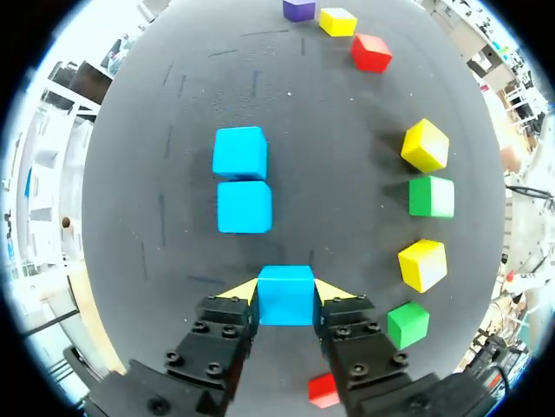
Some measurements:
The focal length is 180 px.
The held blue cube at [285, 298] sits 90 millimeters from the camera.
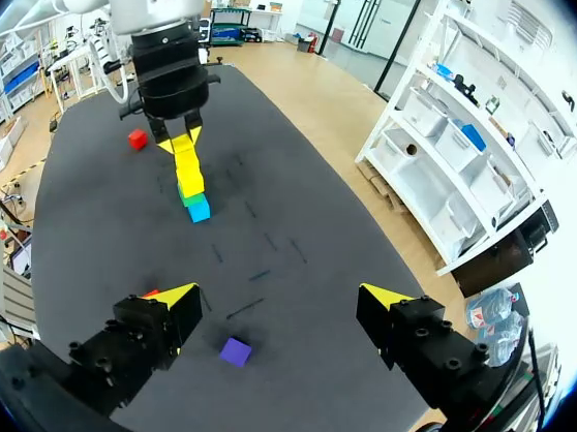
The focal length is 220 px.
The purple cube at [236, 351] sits 219 millimeters from the camera.
